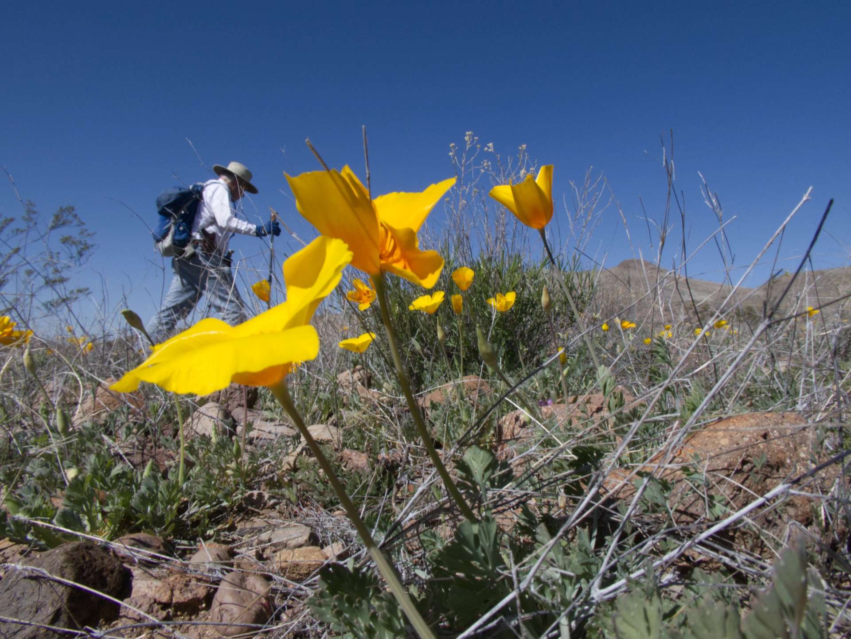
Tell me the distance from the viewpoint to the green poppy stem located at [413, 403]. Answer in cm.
It's 25.1 cm away.

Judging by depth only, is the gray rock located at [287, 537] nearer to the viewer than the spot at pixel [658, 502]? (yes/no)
No

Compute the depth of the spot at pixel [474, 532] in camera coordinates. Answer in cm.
About 28.4 cm from the camera.

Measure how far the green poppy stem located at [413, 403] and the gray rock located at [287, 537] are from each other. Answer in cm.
Best guess: 29.6 cm.

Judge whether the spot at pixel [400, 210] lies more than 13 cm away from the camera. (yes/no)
Yes

